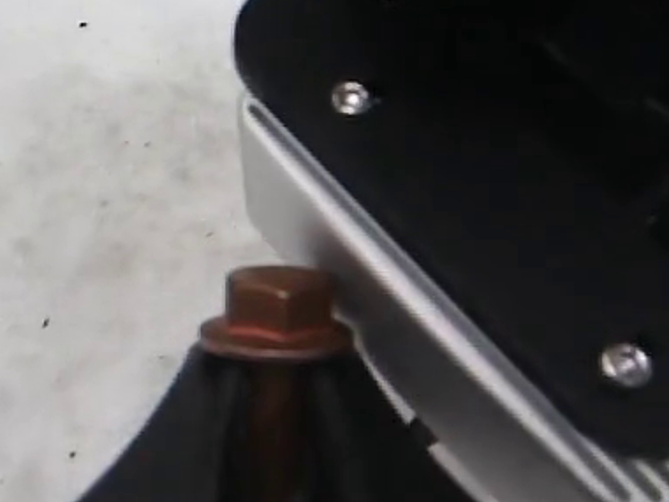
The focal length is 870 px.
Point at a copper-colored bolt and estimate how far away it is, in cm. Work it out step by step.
Position in the image: (273, 319)
Edge pixels: (274, 361), (278, 264)
Size in the image = √((278 − 274)² + (361 − 264)²) = 97 px
True size ≈ 1.3 cm
Depth = focal length × true size ÷ size in the image = 870 × 1.3 ÷ 97 = 11.7 cm
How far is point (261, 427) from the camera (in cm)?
10.9
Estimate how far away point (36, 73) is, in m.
0.39
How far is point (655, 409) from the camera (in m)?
0.09
